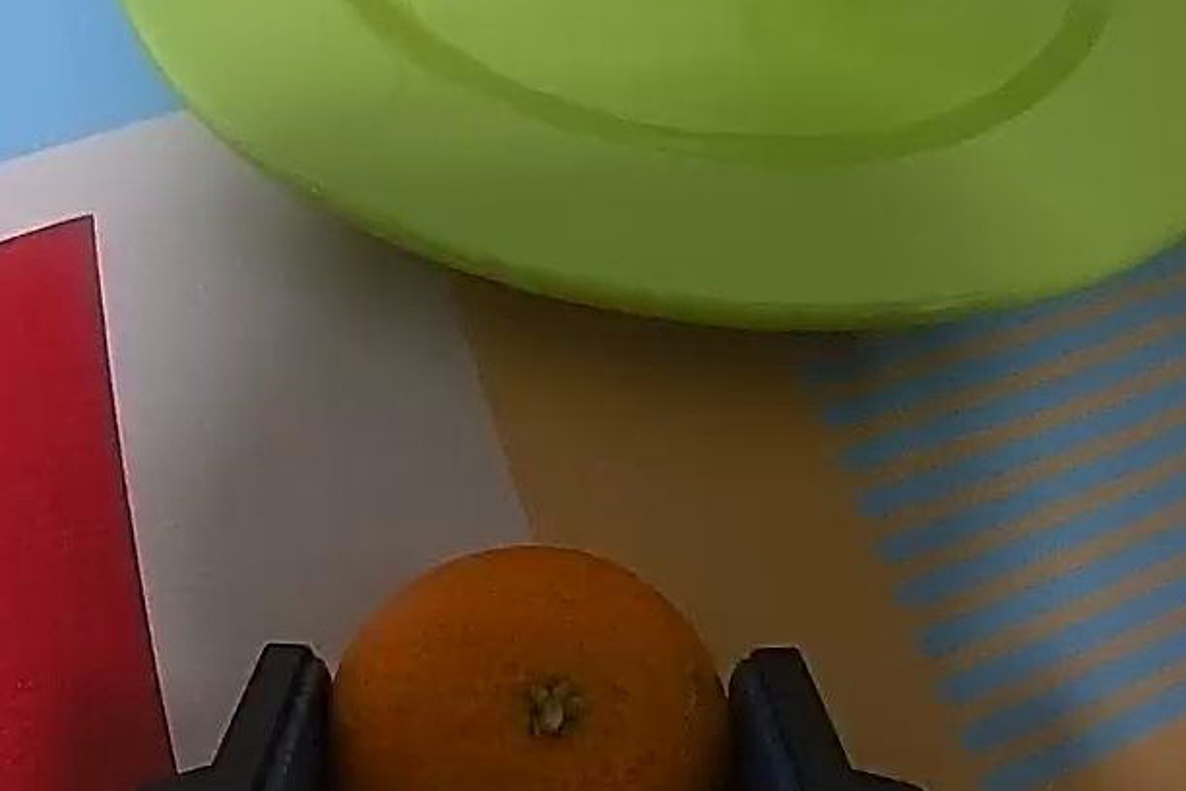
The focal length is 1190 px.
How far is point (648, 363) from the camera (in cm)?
16.0
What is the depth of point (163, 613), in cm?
14.2
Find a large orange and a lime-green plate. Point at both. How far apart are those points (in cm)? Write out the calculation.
Large orange: at (535, 778), depth ≈ 9.5 cm
Lime-green plate: at (700, 225), depth ≈ 15.2 cm
Difference across the image ≈ 5.7 cm
Depth difference = 15.2 - 9.5 = 5.7 cm
Total distance = √(difference across the image² + depth difference²) = √(5.7² + 5.7²) = 8.1 cm
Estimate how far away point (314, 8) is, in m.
0.18
